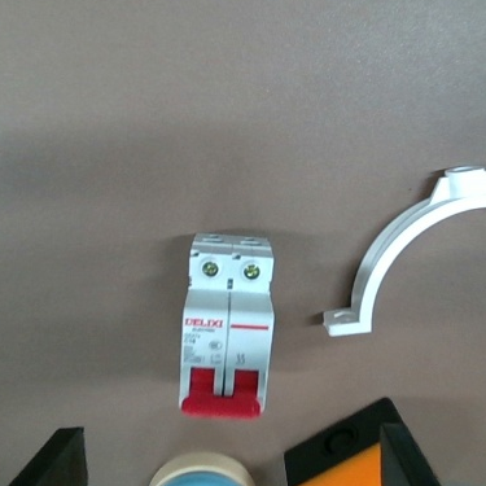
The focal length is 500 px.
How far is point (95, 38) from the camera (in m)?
0.22
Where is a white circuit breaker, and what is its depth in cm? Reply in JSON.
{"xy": [230, 314], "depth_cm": 19.4}
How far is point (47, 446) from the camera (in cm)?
13.3
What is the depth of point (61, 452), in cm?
13.2
